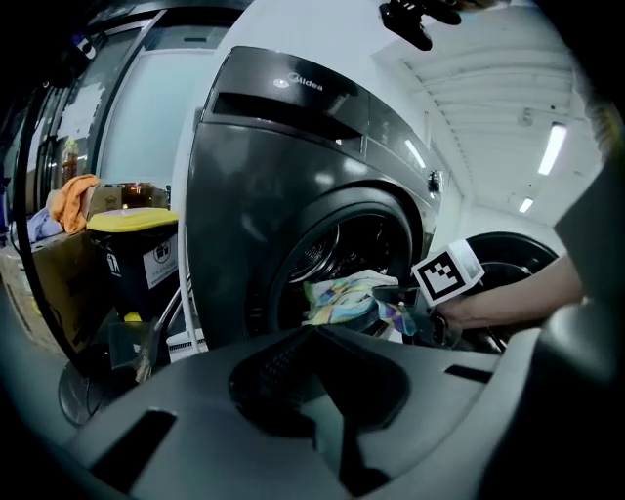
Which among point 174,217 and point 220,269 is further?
point 174,217

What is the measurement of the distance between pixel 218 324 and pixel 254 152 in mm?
229

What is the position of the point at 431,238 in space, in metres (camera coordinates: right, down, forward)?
(0.366, -0.045, 0.372)

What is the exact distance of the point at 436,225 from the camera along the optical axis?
1.195 feet

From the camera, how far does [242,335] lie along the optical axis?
20.7cm

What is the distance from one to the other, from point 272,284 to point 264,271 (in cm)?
2.5

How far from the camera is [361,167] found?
180mm

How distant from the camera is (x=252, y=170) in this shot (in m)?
0.14

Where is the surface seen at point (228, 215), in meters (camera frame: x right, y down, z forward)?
(-0.088, -0.041, 0.143)

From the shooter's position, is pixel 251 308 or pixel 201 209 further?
pixel 251 308

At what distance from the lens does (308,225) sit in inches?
7.48

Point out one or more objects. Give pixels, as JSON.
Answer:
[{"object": "yellow lid", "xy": [132, 220]}]

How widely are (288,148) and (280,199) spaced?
0.06 m

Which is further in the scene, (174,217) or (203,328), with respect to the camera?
(174,217)

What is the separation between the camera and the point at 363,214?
232 mm

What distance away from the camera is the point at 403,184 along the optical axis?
0.738 ft

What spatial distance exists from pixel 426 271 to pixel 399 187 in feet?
0.49

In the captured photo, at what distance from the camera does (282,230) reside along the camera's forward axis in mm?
174
